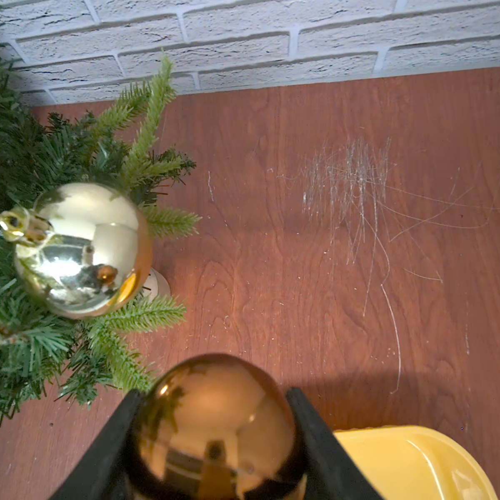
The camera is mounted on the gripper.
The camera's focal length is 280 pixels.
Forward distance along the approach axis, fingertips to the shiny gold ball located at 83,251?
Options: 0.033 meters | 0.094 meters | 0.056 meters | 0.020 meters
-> 0.033 meters
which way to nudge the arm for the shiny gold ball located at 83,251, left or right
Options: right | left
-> left
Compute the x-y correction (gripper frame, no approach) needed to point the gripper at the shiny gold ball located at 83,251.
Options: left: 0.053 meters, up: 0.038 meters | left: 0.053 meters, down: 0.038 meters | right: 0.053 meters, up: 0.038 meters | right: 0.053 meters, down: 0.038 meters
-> left: 0.053 meters, up: 0.038 meters
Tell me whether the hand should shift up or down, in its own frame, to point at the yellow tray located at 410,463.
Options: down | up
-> down
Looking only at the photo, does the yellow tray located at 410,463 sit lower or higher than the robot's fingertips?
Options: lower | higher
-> lower
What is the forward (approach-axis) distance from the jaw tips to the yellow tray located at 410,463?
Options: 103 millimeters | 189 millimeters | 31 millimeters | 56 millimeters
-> 103 millimeters
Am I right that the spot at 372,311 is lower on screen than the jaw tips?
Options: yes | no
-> no
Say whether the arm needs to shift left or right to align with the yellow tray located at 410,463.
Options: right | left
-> right
